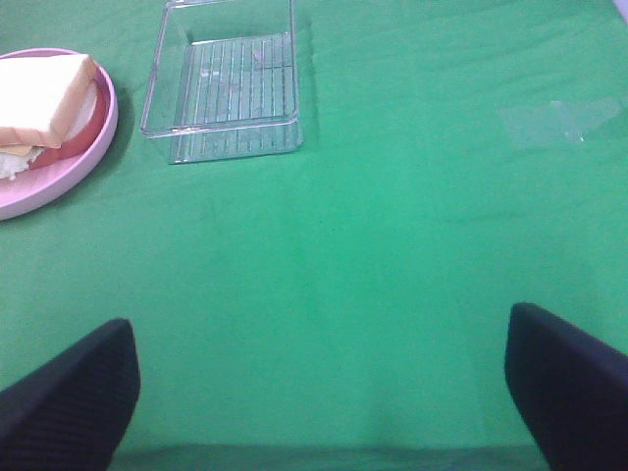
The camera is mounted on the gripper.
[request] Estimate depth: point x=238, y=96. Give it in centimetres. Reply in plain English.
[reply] Point x=238, y=96 is at a depth of 48.2 centimetres.
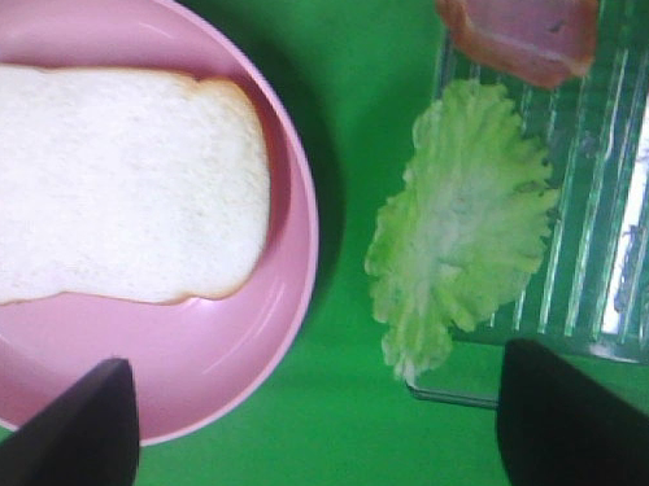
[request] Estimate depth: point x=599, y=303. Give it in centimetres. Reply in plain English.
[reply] Point x=599, y=303 is at a depth of 28.4 centimetres.
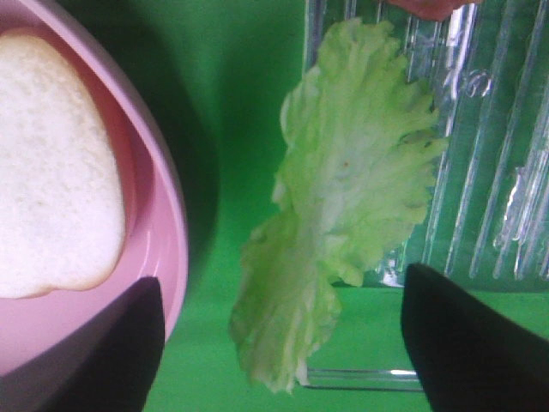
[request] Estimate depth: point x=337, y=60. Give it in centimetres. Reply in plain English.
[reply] Point x=337, y=60 is at a depth of 11.5 centimetres.
